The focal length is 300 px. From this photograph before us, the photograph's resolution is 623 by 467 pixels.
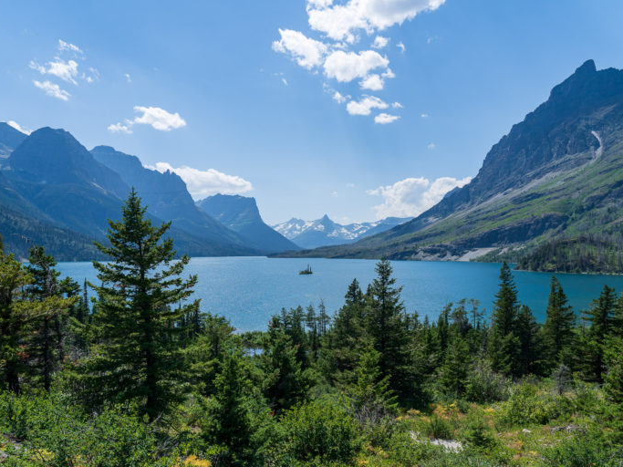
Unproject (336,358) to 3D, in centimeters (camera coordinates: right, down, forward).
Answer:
(309, 1588, 3753)

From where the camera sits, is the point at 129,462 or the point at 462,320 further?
the point at 462,320

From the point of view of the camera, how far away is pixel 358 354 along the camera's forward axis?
23721 mm

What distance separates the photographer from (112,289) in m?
16.0

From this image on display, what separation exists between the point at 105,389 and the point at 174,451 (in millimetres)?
8820

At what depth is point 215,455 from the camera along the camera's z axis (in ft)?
34.9

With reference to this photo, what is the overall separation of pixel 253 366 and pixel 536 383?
3794 cm

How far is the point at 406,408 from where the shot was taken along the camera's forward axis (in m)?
20.7

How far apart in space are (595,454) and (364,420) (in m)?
8.20

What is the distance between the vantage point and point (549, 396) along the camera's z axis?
793 inches

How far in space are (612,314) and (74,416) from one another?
4982cm

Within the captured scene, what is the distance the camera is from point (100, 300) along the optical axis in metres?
16.1

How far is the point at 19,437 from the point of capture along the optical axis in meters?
11.2

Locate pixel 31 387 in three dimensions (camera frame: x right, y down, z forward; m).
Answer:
(-19.44, 10.72, 20.46)

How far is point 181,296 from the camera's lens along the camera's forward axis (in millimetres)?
16599

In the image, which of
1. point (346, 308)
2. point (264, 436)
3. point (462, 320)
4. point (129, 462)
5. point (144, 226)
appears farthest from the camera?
point (462, 320)

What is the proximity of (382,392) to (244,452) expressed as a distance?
40.8 ft

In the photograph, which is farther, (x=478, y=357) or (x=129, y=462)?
(x=478, y=357)

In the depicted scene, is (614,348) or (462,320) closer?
(614,348)

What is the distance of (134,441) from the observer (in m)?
8.32

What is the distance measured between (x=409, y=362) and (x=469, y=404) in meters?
4.73

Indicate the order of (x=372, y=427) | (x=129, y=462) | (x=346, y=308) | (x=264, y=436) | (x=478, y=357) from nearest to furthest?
(x=129, y=462) < (x=264, y=436) < (x=372, y=427) < (x=478, y=357) < (x=346, y=308)

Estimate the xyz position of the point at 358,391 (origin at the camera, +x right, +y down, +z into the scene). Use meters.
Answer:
(2.38, 7.98, 14.98)
